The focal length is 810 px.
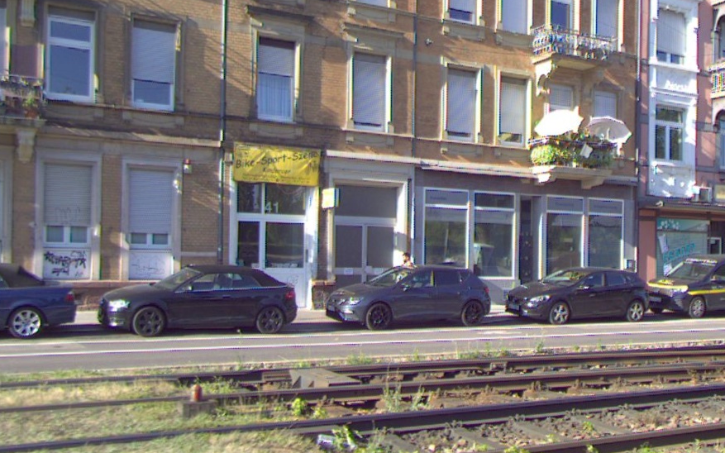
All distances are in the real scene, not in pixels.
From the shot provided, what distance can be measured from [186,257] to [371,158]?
607cm

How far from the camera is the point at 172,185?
2198cm

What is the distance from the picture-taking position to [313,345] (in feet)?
45.6

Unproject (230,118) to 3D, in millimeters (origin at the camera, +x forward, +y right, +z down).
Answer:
(22514, -3546, -2800)

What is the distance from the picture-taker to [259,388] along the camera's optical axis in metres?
8.03

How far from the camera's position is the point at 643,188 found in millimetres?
29060

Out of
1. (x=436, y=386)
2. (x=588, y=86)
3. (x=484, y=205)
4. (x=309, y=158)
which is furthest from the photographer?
(x=588, y=86)

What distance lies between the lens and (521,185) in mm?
26737

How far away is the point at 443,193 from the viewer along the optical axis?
2546cm

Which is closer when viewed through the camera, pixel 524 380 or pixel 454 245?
pixel 524 380

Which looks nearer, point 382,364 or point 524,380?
point 524,380

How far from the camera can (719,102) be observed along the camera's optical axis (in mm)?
29999

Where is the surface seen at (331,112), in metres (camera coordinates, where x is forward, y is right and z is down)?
(23.82, -0.86, -3.18)

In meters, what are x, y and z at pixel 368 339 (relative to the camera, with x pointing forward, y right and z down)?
(15.06, 0.13, 2.02)

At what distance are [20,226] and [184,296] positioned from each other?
561 cm

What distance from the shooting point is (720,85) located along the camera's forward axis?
30.0 meters

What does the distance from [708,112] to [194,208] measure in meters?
20.0

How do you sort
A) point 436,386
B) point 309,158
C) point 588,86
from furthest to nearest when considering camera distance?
point 588,86, point 309,158, point 436,386

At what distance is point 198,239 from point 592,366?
47.8 ft

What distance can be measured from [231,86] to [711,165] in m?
19.0

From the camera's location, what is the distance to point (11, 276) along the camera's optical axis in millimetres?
16342

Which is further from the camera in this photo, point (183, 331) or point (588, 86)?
point (588, 86)

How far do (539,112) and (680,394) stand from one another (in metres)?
19.7
